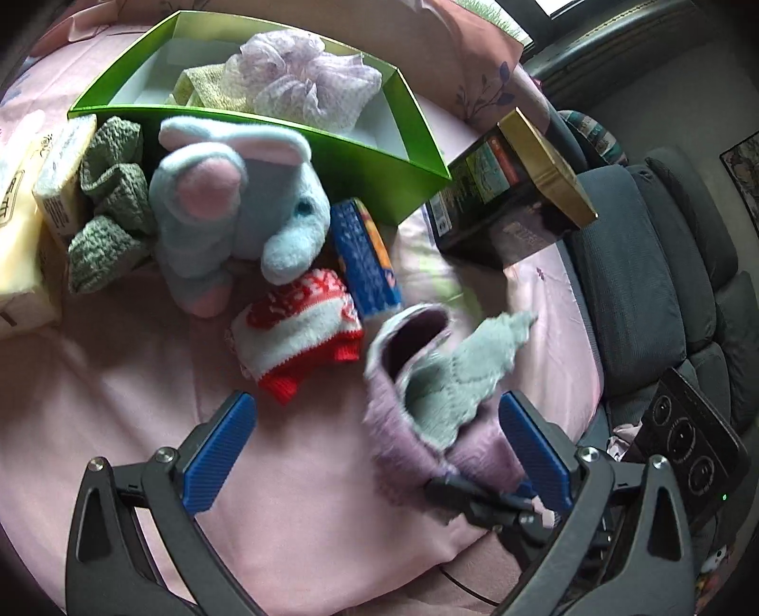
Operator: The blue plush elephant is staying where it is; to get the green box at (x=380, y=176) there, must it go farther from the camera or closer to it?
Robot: closer
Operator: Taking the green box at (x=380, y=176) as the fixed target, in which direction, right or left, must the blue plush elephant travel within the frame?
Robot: right
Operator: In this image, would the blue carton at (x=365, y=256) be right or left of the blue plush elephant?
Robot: right
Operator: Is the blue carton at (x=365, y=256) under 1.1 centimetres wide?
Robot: No.
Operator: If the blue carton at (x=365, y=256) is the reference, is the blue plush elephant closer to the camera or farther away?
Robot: closer
